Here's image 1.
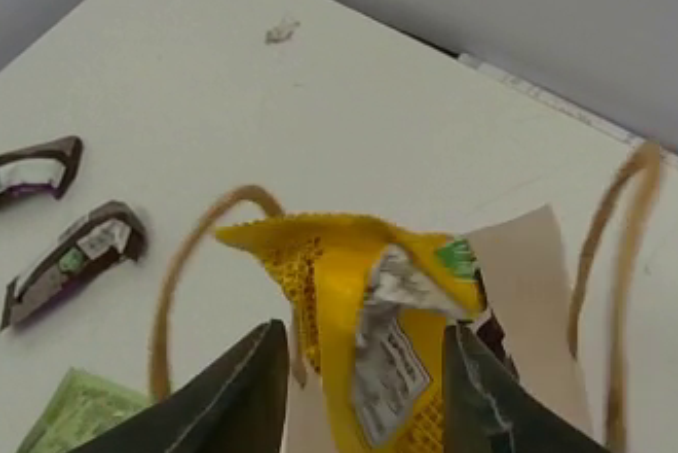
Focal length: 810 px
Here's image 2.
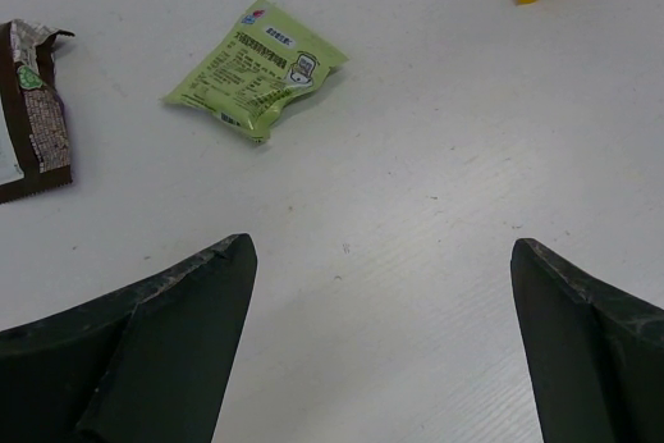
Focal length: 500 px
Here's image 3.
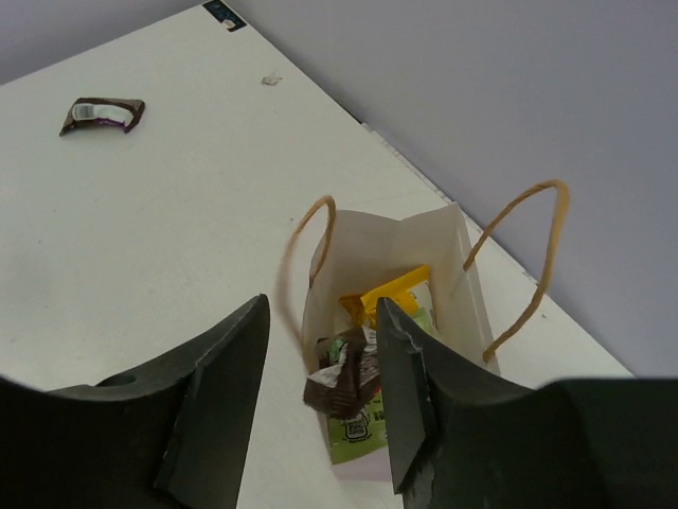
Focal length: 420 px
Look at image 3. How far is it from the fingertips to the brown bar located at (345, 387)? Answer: about 0.065 m
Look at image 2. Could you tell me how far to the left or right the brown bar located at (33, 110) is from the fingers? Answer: 0.232 m left
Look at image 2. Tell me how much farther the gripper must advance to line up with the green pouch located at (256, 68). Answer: about 0.208 m
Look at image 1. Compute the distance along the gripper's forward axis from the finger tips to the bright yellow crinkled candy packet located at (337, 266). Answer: about 0.025 m
